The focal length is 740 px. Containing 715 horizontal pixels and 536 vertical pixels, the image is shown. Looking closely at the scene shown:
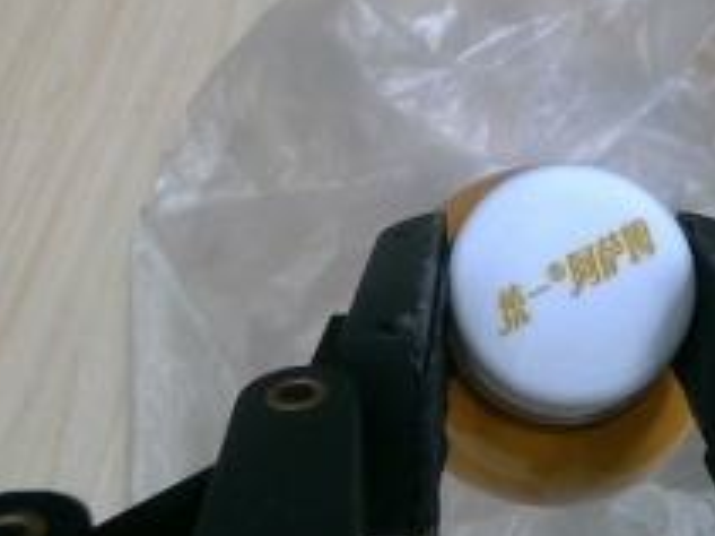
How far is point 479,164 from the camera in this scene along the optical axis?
0.236m

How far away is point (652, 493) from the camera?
0.570 ft

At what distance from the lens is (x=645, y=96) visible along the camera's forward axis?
0.237m

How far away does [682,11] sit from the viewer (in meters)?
0.233

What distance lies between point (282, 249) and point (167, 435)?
0.246 ft

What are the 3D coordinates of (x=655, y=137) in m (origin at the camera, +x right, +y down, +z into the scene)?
(0.100, -0.044, 0.233)

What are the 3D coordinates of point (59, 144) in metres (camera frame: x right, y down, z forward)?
(-0.109, -0.047, 0.299)

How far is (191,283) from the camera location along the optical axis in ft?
0.860

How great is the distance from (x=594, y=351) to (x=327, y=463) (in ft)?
0.121

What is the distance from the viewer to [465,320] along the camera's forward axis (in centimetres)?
8.8

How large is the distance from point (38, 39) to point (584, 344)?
289 millimetres

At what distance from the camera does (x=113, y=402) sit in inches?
10.78

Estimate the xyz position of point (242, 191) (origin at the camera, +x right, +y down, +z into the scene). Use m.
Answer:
(-0.037, -0.026, 0.256)

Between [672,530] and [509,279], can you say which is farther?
[672,530]

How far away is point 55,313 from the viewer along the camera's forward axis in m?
0.285

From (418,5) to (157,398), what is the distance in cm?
15.7

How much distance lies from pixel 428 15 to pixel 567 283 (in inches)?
6.50

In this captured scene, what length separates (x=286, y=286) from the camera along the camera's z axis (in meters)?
0.250

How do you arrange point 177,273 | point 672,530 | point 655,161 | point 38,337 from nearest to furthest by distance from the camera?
1. point 672,530
2. point 655,161
3. point 177,273
4. point 38,337

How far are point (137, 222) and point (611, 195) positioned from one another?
0.203 metres

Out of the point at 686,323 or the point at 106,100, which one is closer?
the point at 686,323

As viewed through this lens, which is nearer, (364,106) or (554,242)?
(554,242)

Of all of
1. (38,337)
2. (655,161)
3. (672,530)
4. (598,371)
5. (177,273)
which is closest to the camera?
(598,371)
